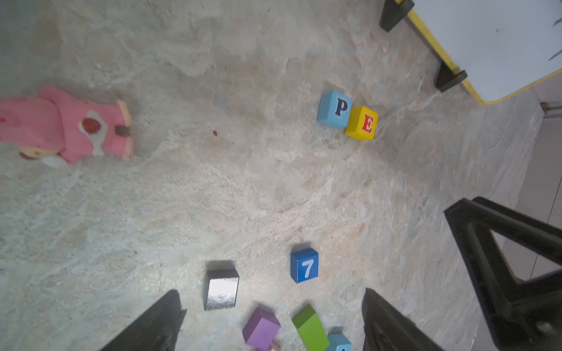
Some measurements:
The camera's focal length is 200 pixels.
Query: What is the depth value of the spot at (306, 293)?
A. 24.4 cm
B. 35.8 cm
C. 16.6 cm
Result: A
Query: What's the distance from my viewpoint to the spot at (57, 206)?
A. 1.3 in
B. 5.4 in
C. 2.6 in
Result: B
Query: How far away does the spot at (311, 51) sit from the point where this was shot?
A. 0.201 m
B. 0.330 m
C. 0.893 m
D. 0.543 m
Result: A
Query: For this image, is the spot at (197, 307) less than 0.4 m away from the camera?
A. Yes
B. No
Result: A
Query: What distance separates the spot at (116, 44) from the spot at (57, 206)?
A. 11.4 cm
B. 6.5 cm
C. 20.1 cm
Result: A
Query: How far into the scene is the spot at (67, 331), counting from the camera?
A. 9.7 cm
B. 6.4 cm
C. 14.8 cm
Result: C
